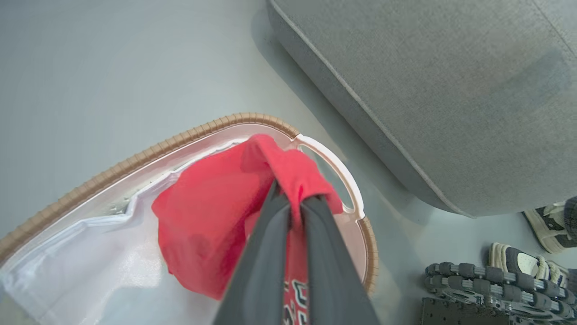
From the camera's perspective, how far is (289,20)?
1.165 feet

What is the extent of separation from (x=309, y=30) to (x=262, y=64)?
0.141m

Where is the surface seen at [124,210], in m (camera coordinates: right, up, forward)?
(-0.149, -0.050, 0.194)

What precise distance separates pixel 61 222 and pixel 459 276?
19.06 inches

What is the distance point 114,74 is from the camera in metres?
0.333

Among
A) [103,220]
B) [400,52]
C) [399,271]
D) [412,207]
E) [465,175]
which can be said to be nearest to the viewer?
[103,220]

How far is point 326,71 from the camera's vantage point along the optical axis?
1.209 feet

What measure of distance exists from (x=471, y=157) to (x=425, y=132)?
0.215ft

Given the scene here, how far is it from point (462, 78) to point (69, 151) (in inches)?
19.67

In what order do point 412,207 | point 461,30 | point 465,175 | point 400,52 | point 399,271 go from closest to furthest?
point 461,30, point 400,52, point 465,175, point 399,271, point 412,207

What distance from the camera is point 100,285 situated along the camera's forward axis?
0.191m

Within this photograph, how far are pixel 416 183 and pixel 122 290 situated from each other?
0.438 m

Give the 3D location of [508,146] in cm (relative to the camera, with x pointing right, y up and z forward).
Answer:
(26.5, 1.1, 25.4)

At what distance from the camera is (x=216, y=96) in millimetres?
386

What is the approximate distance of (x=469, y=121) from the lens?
0.874 ft

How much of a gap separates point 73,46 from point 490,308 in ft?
2.430

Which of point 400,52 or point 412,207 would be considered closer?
point 400,52

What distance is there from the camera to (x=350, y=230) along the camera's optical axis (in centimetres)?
24.8

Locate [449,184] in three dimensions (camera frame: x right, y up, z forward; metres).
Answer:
(0.248, -0.046, 0.335)

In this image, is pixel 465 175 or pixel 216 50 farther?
pixel 216 50

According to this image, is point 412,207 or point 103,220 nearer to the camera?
point 103,220

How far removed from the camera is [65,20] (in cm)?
33.0

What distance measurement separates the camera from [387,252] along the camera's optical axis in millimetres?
412
